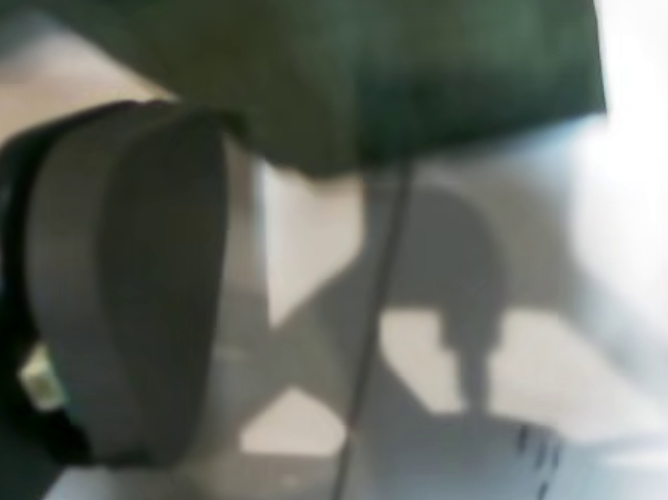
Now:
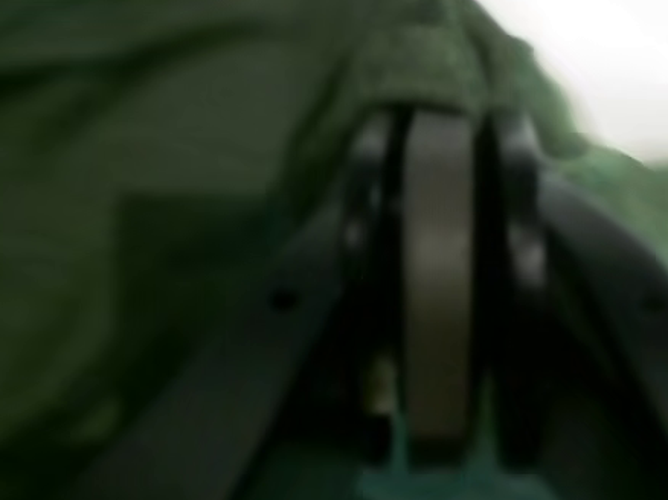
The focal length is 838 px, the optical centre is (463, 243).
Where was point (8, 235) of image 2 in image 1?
out of view
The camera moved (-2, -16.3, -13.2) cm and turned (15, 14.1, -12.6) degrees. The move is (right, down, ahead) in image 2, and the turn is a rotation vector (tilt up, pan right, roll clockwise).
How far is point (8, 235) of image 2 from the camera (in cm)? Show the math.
Same point in image 1: out of view, so can't triangulate
Depth by eye ≈ 18.9 cm
